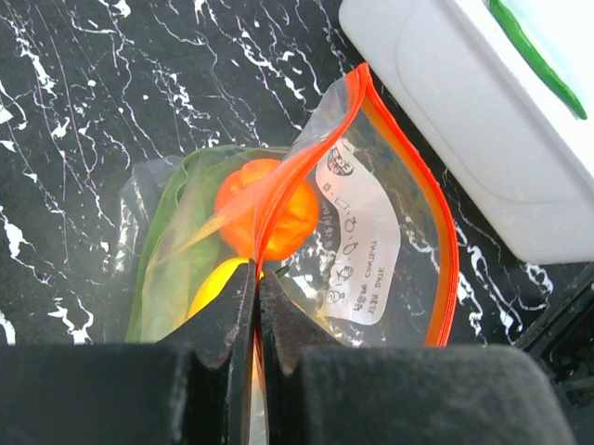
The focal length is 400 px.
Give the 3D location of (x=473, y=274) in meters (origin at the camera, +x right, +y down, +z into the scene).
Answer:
(0.192, 0.057, 0.454)

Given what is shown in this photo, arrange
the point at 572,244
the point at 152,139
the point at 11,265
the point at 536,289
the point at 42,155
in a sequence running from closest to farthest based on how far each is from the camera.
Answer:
the point at 11,265 < the point at 42,155 < the point at 152,139 < the point at 572,244 < the point at 536,289

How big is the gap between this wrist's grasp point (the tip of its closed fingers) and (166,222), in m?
0.220

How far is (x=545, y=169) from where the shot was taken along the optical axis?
371mm

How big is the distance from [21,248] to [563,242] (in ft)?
1.589

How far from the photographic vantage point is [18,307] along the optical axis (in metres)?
0.285

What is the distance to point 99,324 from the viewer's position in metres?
0.304

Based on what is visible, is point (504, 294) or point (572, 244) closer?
point (572, 244)

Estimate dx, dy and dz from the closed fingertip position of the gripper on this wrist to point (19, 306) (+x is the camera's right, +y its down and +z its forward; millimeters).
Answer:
(-197, 44, 138)

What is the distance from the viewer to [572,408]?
454mm

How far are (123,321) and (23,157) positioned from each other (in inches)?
6.32

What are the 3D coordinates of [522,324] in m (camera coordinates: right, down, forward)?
(0.247, 0.112, 0.460)

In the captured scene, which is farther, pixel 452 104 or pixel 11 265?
pixel 452 104

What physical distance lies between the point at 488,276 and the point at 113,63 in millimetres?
447

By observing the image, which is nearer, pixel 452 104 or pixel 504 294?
pixel 452 104

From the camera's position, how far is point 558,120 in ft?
1.109

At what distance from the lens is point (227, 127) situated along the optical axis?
390 mm

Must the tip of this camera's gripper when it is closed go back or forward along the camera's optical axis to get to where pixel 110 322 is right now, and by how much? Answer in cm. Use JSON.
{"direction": "forward", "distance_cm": 15.9}

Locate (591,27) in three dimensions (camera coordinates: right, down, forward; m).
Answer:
(0.365, -0.243, 0.530)

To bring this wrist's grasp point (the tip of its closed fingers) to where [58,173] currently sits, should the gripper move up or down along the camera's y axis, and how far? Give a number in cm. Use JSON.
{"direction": "up", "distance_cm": 6.1}

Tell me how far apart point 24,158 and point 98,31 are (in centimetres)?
14.5

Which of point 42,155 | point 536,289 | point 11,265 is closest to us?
point 11,265

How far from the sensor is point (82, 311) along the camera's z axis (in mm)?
302

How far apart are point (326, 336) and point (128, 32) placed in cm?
39.6

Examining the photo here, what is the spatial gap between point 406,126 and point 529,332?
10.46 inches

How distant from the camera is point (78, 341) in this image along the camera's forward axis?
0.295 m

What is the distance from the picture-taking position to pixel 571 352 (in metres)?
0.468
